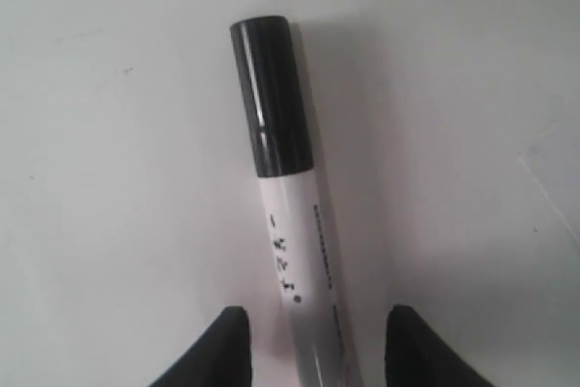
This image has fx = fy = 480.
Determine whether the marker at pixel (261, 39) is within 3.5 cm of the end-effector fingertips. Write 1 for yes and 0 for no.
0
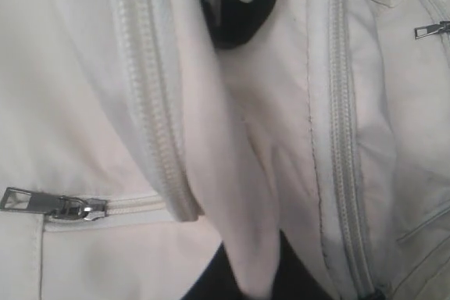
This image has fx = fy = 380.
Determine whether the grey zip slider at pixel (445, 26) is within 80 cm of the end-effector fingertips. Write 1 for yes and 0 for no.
1
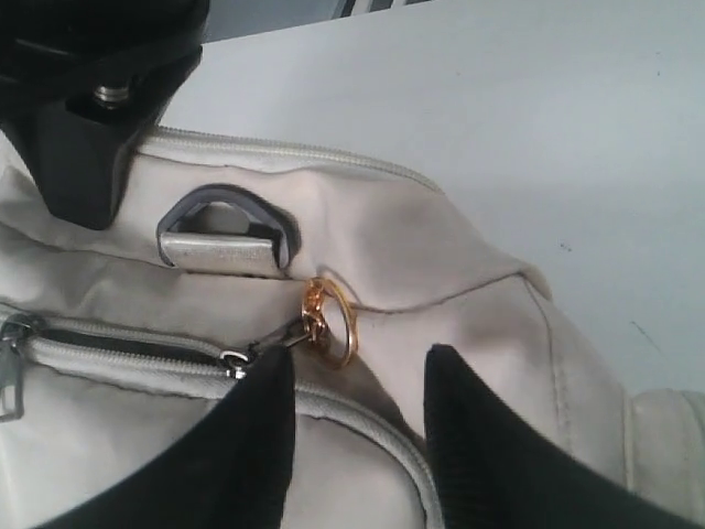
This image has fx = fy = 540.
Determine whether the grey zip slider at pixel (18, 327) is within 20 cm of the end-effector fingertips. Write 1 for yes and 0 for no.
1
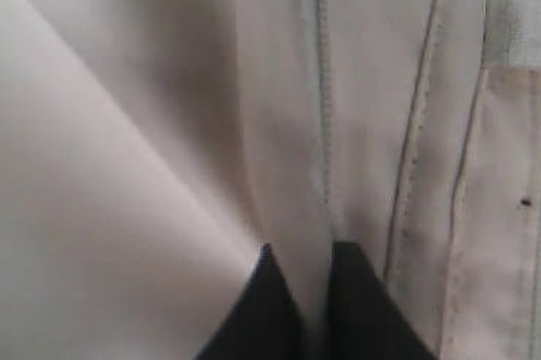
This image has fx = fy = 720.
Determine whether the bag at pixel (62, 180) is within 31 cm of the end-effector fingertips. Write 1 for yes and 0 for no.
1
